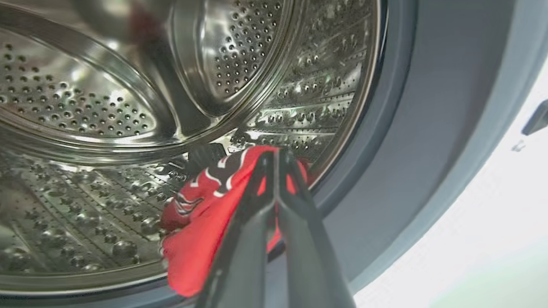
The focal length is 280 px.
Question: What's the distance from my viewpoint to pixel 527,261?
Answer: approximately 22.4 inches

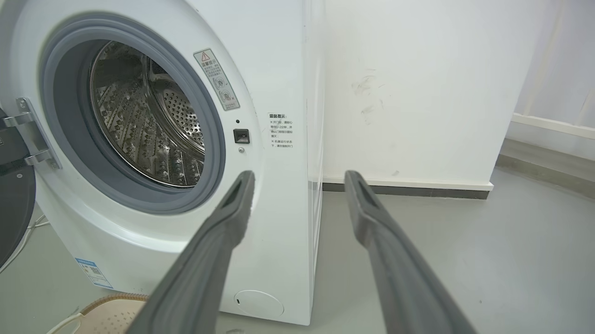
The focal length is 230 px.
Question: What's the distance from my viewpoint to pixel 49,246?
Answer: approximately 31.8 inches

